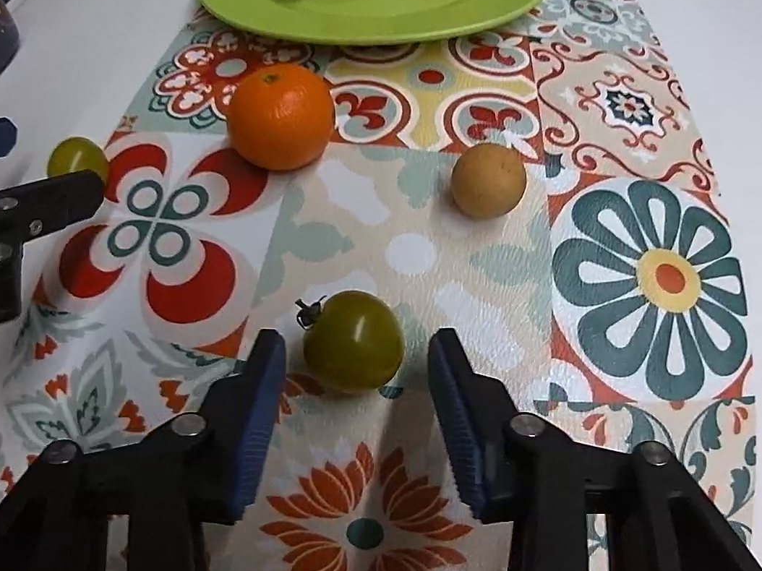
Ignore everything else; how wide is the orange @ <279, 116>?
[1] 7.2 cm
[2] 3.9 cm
2
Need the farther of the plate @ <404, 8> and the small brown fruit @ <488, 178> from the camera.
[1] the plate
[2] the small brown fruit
1
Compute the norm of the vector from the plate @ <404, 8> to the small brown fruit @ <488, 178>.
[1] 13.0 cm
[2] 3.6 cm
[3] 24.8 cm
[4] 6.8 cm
1
